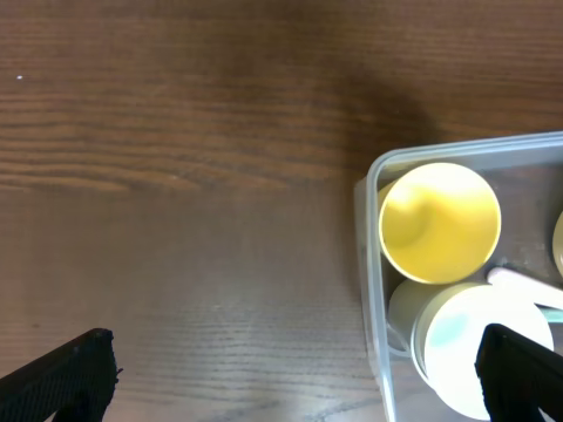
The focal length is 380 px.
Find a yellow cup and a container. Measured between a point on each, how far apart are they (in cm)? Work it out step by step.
Yellow cup: at (439, 204), depth ≈ 29.3 cm
Container: at (540, 168), depth ≈ 32.7 cm
Difference across the image ≈ 10.7 cm
Depth difference = 32.7 − 29.3 = 3.4 cm
Straight-line distance = √(difference across the image² + depth difference²) = √(10.7² + 3.4²) = 11.2 cm
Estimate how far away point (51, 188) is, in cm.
31.2
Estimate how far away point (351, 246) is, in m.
0.323
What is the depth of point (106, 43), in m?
0.313
